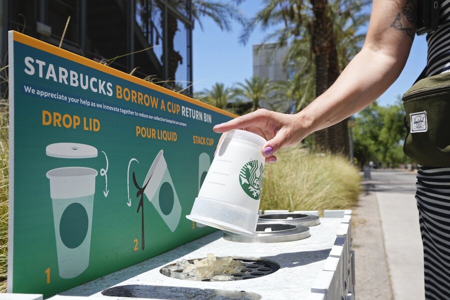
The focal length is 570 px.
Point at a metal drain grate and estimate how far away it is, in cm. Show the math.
Position in the image: (246, 271)
Edges: (159, 271), (278, 267)
Size in the image = √((278 - 159)² + (271 - 267)²) = 119 px
True size ≈ 20.9 cm
Distance from the camera = focal length × true size / size in the image = 570 × 20.9 / 119 = 100.1 cm
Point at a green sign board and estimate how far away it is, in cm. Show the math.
Position in the image: (96, 167)
Edges: (90, 279), (104, 65)
Size in the image = √((104 - 90)² + (279 - 65)²) = 214 px
True size ≈ 34.6 cm
Distance from the camera = focal length × true size / size in the image = 570 × 34.6 / 214 = 92.2 cm
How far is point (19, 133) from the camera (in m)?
0.808
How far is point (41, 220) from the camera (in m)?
0.837
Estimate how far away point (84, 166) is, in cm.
91.1
